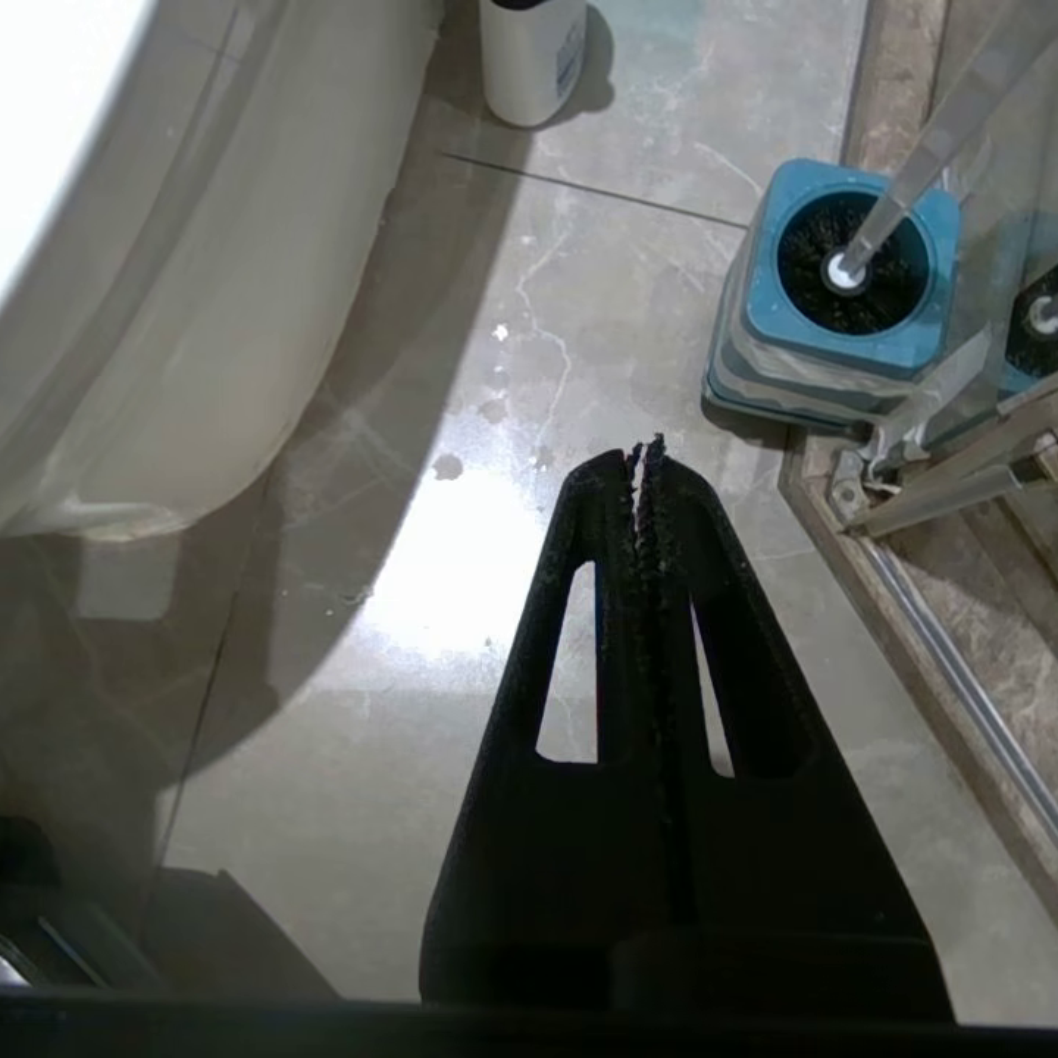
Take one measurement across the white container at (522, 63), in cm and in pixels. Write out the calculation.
Actual span: about 6.8 cm
Endpoints: (482, 63), (582, 63)
Span in the image = 582 - 482 = 100 px
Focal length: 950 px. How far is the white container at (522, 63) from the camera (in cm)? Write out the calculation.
Depth = focal length * actual span / span in the image = 950 * 6.8 / 100 = 64.6 cm
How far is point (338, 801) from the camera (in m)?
0.61
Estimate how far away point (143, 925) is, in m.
0.59
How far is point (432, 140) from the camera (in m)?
0.66
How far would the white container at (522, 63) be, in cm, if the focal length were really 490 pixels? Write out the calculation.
Depth = focal length * actual span / span in the image = 490 * 6.8 / 100 = 33.3 cm
